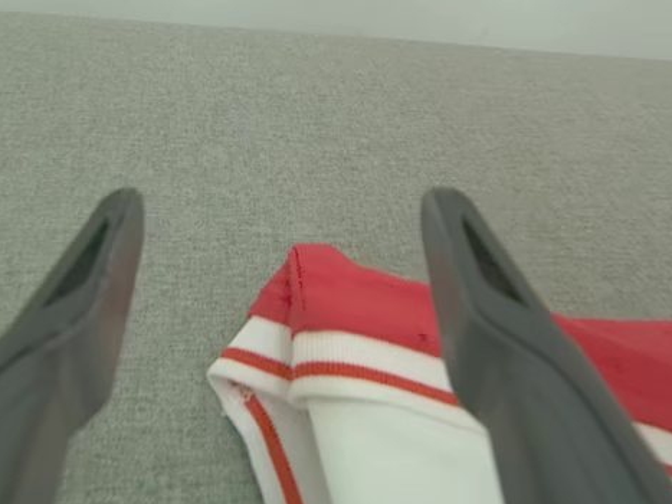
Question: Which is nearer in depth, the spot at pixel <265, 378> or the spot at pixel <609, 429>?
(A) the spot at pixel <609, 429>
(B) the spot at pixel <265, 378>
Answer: A

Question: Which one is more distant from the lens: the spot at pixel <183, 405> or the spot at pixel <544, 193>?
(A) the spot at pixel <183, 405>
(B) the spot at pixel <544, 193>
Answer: B

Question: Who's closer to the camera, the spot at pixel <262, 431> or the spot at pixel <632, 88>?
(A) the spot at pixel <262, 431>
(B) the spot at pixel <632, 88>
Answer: A

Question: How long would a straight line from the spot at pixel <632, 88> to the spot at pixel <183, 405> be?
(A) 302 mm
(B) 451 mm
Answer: A

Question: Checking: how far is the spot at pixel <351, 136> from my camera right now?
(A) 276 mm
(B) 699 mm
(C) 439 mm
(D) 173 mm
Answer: A

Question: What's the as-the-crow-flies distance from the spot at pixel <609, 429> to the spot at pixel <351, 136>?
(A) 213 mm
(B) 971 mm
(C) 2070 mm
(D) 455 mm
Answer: A

